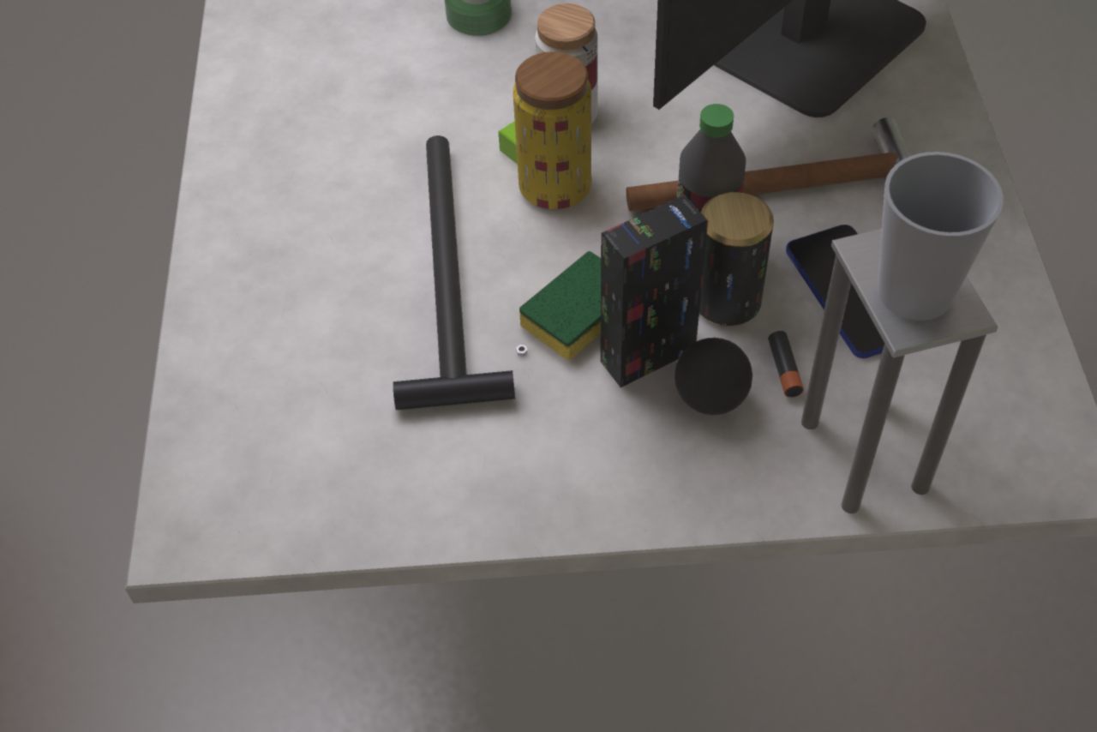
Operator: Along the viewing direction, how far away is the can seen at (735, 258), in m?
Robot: 1.2 m
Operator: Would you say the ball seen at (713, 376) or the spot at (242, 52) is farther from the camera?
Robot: the spot at (242, 52)
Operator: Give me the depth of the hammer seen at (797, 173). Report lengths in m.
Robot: 1.4 m
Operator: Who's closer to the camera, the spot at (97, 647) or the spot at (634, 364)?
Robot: the spot at (634, 364)
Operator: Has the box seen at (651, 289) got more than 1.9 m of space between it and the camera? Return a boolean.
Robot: false
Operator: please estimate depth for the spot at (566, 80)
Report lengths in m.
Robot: 1.3 m
